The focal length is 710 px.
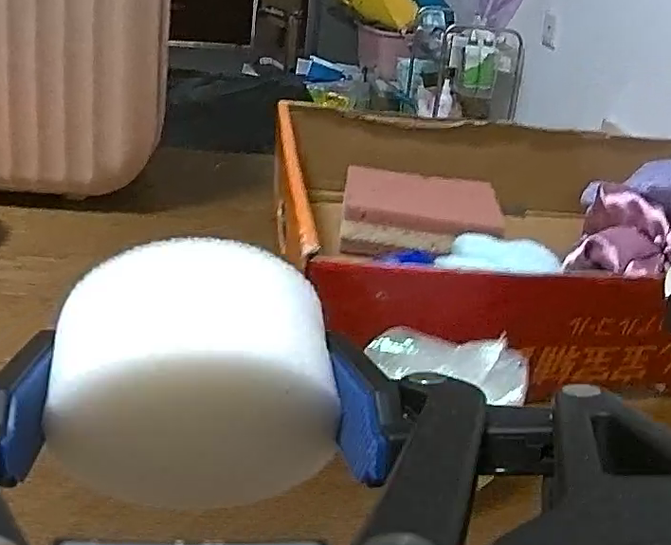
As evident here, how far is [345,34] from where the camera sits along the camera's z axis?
2913 millimetres

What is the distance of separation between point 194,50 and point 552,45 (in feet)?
10.406

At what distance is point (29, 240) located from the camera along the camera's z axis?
39.8cm

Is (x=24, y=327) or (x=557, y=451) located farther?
(x=24, y=327)

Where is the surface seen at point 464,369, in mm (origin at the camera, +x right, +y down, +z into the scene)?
(46, 35, 248)

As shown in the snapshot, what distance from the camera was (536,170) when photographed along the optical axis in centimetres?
51.3

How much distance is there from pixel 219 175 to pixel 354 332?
0.270 meters

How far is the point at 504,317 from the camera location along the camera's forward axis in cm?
29.3

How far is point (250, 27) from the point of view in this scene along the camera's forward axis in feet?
15.133

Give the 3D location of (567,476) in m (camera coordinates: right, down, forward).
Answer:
(0.030, 0.026, 0.084)

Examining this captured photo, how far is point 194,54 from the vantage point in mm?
4396

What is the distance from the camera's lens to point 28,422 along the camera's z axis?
0.355 ft

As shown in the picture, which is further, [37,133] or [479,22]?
[479,22]

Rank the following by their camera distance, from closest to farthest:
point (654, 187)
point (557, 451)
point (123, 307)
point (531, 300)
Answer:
point (557, 451) < point (123, 307) < point (531, 300) < point (654, 187)

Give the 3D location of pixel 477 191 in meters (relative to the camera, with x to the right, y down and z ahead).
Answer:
(0.095, -0.051, 0.465)

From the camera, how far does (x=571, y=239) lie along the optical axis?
1.636ft

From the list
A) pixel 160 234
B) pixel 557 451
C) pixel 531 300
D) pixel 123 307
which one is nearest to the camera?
pixel 557 451

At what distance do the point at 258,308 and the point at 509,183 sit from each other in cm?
42.1

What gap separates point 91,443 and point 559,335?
0.230 m

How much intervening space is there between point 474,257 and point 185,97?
0.971 metres

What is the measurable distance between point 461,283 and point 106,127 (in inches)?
9.84

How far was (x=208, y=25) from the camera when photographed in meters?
4.561
